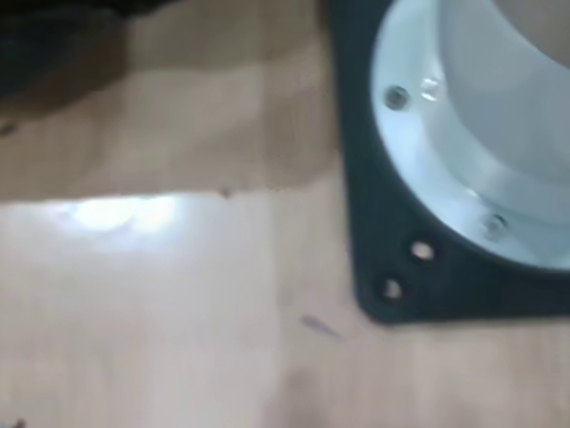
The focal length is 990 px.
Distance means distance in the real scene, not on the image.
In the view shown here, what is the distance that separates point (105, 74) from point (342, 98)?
0.085m

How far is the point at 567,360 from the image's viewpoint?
32.4cm

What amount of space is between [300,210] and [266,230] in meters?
0.013

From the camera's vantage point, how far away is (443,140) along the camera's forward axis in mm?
316

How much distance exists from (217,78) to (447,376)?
0.130 metres

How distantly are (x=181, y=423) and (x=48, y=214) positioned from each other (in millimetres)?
84

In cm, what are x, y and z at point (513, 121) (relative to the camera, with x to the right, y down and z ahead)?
(5.8, -2.3, 24.9)

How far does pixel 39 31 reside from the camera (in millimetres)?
294

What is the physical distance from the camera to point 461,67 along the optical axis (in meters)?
0.272

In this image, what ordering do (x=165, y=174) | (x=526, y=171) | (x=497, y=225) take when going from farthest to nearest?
(x=165, y=174), (x=497, y=225), (x=526, y=171)

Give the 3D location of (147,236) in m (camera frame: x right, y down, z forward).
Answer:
(-0.046, 0.008, 0.337)

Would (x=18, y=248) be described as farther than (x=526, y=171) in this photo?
Yes

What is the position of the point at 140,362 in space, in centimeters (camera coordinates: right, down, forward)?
(-4.6, 4.8, 32.6)

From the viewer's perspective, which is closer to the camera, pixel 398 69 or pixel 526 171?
pixel 526 171

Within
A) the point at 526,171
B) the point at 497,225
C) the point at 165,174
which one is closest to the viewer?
the point at 526,171

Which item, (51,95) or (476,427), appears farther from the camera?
(51,95)

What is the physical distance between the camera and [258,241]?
336mm

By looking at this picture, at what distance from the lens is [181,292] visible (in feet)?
1.089

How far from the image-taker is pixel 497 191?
0.950 ft

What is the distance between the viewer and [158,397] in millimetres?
323

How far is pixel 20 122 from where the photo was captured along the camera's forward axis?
349 mm

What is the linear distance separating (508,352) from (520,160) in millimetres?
87

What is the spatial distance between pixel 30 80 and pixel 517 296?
16.9 cm
